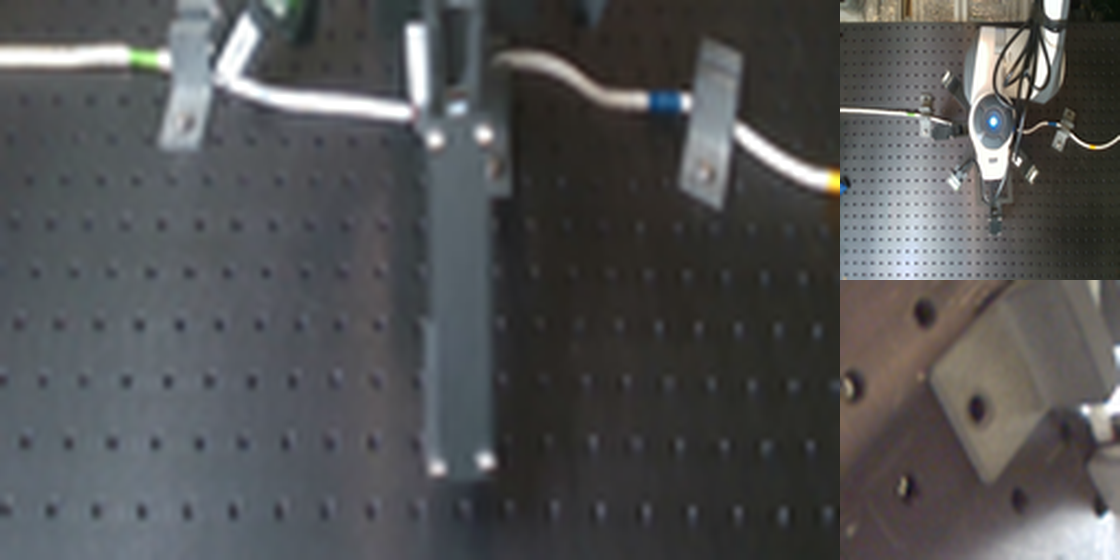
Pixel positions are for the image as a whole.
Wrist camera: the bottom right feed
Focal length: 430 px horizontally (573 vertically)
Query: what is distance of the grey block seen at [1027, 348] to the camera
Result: 12.6 centimetres
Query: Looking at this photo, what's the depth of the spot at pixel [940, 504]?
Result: 11.6 centimetres
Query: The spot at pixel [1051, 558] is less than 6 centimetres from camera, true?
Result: no
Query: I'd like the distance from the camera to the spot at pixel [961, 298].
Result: 12.0 centimetres
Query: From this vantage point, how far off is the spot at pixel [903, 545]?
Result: 11.0 centimetres
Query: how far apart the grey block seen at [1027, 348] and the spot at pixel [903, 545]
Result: 5.5 centimetres
